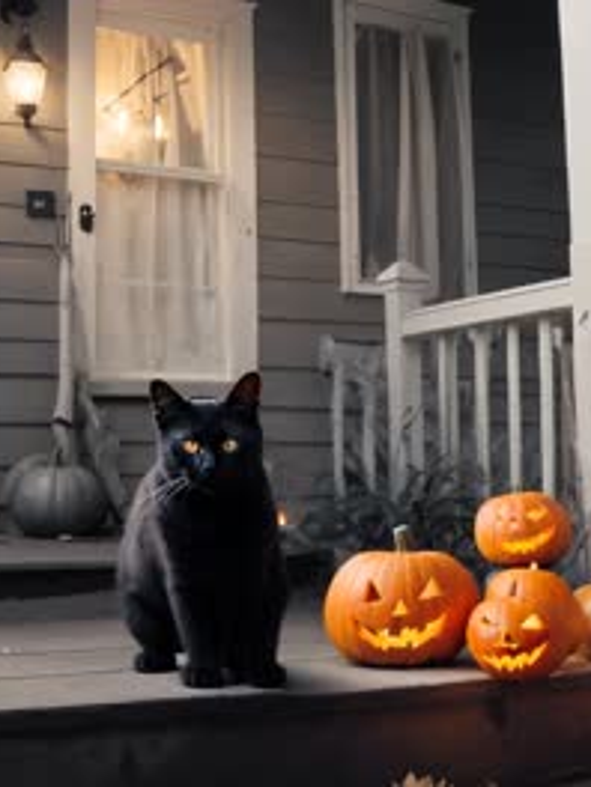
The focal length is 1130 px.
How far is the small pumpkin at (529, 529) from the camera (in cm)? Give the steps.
Edges: (473, 528), (573, 528)
True size ≈ 25.8 cm
Apparent size = 573 - 473 = 100 px
Depth = focal length * true size / apparent size = 1130 * 25.8 / 100 = 291.5 cm
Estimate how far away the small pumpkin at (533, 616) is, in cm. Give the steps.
Edges: (471, 618), (582, 618)
True size ≈ 24.8 cm
Apparent size = 582 - 471 = 111 px
Depth = focal length * true size / apparent size = 1130 * 24.8 / 111 = 252.5 cm
